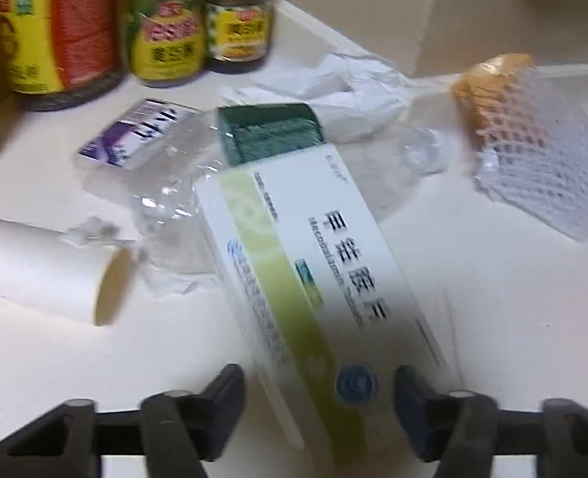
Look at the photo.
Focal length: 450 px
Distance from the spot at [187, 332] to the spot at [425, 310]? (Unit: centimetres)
~13.0 cm
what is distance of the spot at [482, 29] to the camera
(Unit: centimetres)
~30.5 cm
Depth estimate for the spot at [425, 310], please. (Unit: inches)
~9.6 in
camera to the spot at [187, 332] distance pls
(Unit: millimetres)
~220 mm
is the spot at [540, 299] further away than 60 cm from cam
Nope
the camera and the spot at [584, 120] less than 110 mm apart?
Nope
